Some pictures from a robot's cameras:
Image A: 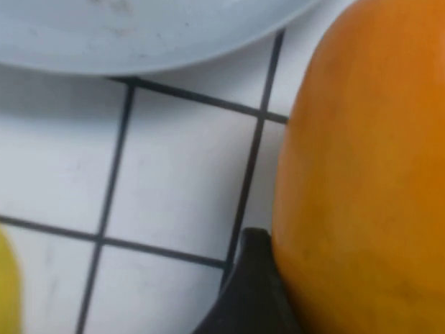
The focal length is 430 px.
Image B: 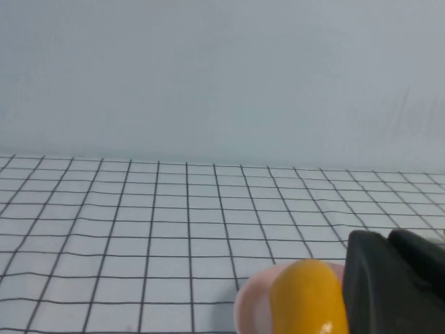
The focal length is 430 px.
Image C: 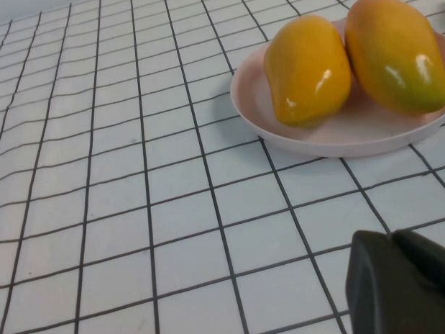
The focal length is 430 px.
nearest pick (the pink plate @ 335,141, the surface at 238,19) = the pink plate @ 335,141
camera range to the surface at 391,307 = 0.075m
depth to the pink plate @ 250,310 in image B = 0.408m
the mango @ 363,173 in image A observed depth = 0.071m
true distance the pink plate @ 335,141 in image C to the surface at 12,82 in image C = 0.402m
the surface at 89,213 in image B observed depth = 0.583m
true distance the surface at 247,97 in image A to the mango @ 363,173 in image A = 0.112m
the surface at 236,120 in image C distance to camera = 0.378m
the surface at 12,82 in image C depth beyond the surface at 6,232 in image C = 0.196m
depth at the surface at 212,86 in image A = 0.176m
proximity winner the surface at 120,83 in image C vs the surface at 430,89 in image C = the surface at 430,89 in image C
